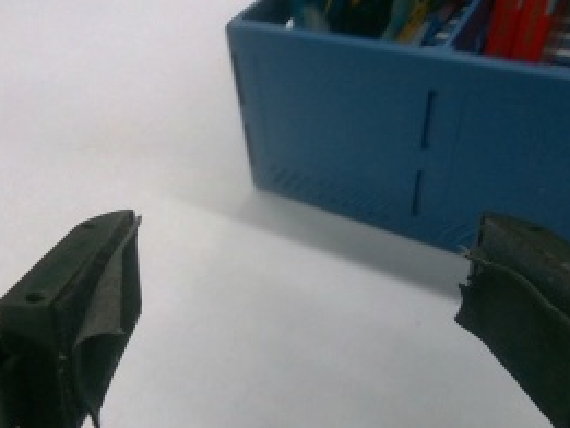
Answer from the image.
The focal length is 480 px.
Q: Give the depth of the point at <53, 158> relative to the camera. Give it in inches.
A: The point at <53, 158> sits about 11.2 in away.
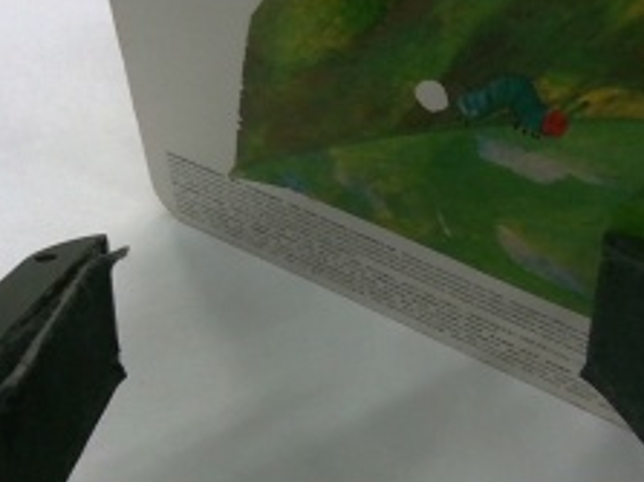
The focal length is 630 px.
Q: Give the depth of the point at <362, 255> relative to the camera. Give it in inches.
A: The point at <362, 255> sits about 4.9 in away.
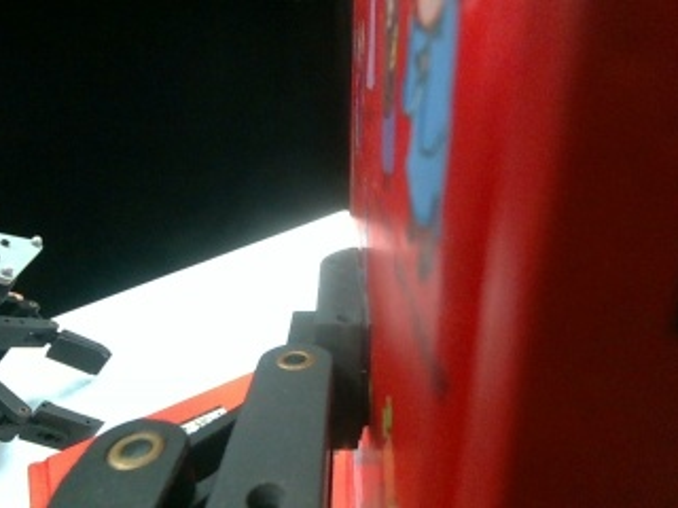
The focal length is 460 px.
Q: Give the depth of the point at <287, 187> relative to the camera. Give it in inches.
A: The point at <287, 187> sits about 57.9 in away.
